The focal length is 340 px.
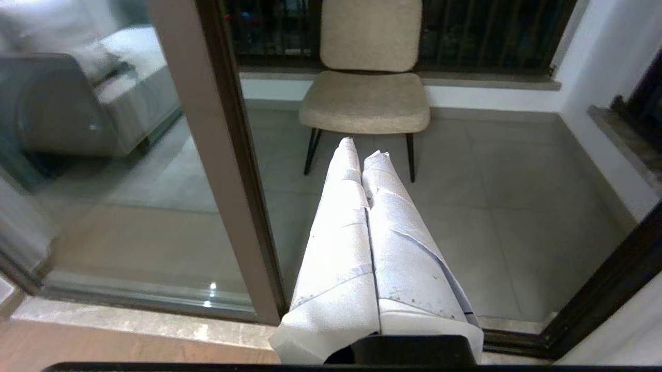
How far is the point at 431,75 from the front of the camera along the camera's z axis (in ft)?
6.462

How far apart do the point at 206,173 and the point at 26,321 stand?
1111 mm

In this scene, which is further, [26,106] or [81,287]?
[81,287]

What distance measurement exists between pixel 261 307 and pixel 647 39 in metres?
1.932

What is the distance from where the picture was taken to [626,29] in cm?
153.9

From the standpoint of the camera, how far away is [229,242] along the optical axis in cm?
87.0

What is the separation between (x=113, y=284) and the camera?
116.6cm

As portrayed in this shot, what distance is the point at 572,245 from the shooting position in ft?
4.477

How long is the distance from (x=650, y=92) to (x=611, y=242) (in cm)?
65.7

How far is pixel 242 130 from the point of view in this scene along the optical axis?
67.0 cm

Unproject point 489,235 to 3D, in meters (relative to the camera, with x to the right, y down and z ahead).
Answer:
(0.691, 0.186, 1.437)

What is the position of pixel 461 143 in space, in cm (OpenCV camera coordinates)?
(76.6, -28.2, 192.9)

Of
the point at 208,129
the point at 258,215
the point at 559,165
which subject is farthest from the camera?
the point at 559,165

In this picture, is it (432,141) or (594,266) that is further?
(432,141)

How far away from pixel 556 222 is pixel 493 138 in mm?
665

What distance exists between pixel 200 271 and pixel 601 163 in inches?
72.91

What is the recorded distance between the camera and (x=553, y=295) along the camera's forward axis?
121.4 cm

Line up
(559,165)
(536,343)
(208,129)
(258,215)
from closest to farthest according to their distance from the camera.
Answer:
1. (208,129)
2. (258,215)
3. (536,343)
4. (559,165)

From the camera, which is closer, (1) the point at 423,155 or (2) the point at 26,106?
(2) the point at 26,106

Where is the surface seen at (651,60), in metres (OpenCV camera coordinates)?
(1.366, -0.562, 1.390)

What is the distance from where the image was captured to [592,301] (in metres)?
0.852

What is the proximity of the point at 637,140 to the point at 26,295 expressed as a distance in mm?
2486

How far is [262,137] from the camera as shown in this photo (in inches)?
80.71
